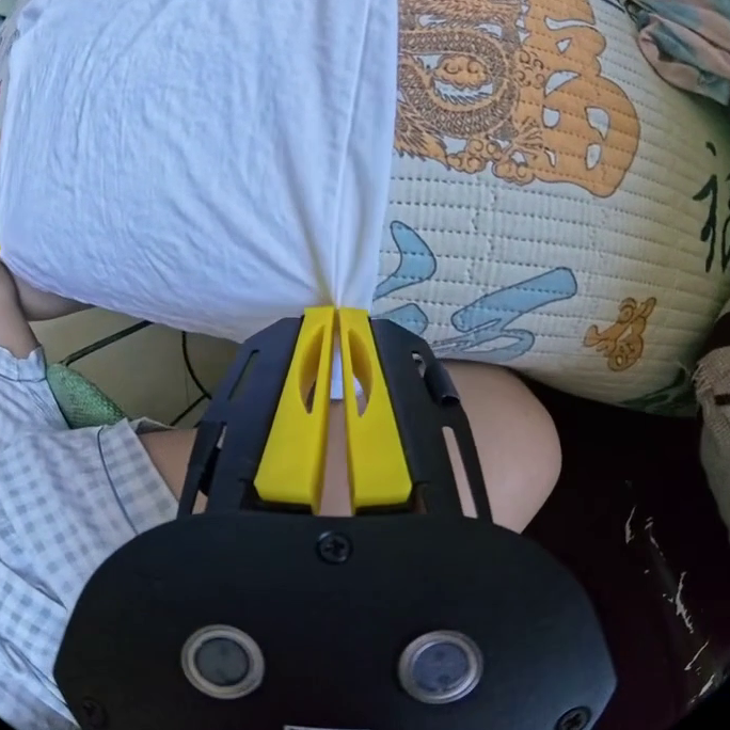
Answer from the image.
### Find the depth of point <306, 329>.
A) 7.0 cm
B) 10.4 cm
B)

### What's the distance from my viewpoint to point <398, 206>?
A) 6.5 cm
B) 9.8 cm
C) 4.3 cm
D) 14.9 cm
D)

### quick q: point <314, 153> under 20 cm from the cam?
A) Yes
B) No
A)

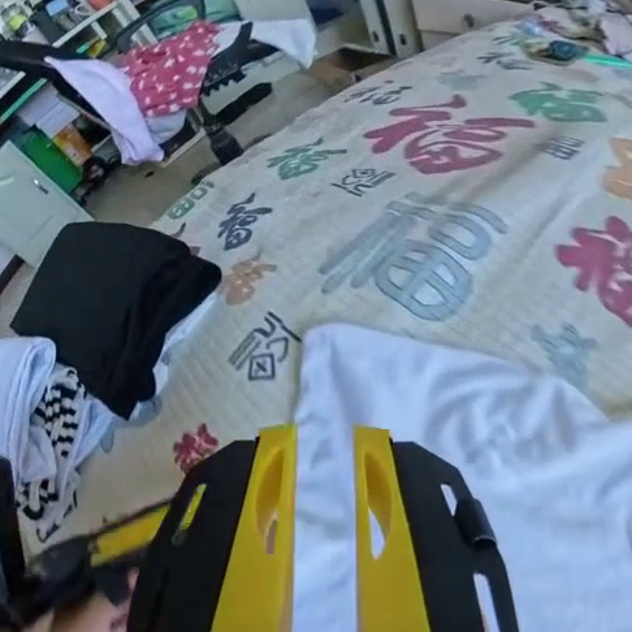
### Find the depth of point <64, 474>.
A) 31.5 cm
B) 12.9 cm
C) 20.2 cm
A)

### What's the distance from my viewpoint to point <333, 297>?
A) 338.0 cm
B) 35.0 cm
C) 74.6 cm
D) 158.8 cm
B)

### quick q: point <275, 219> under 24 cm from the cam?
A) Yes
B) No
B)

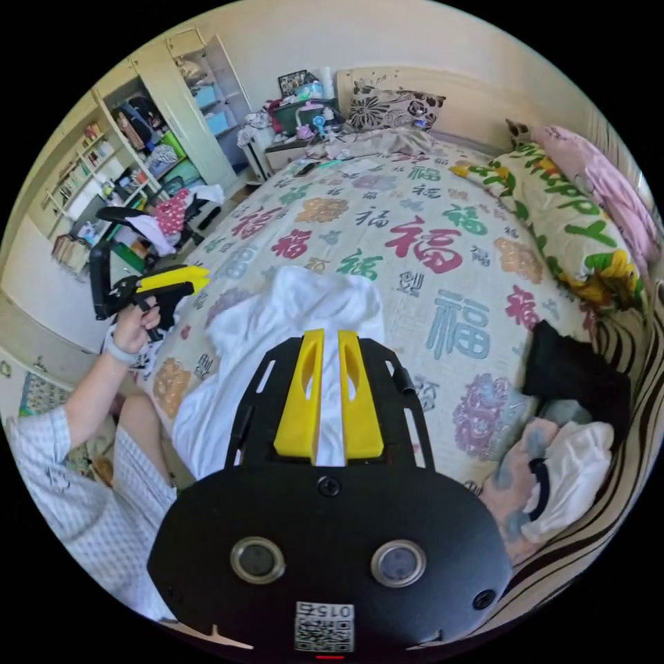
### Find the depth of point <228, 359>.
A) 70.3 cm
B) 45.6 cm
B)

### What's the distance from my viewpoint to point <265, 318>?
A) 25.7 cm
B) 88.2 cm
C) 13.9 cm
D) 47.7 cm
D)

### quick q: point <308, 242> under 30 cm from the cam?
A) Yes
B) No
B)

